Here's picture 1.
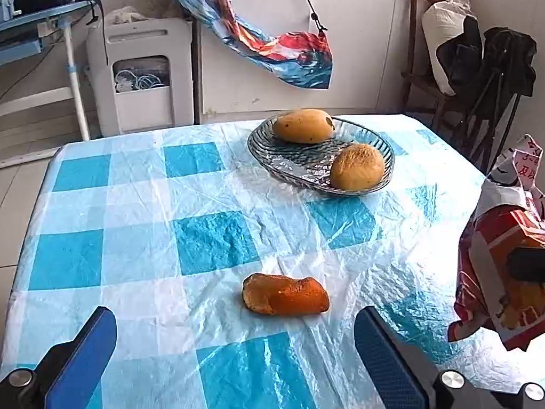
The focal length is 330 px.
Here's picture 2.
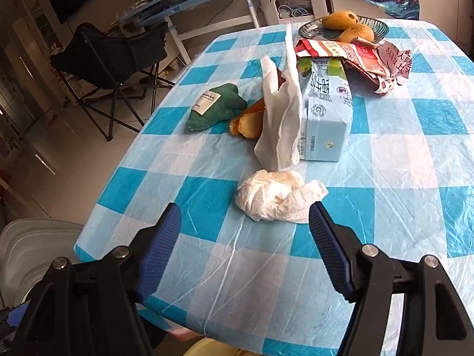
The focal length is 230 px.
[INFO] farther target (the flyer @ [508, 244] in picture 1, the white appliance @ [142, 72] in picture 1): white appliance
